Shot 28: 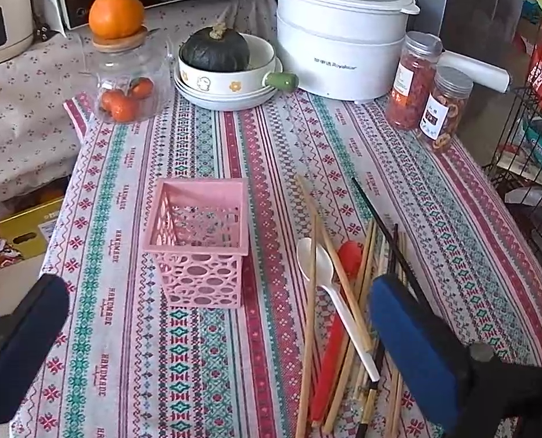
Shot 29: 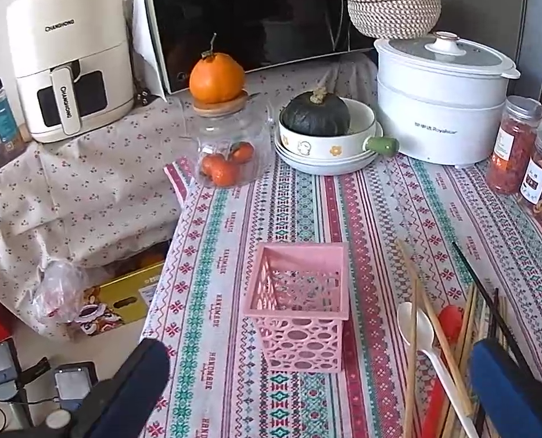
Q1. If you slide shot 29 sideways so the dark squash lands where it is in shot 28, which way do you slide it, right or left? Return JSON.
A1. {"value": "left"}

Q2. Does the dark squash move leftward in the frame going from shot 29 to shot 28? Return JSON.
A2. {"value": "yes"}

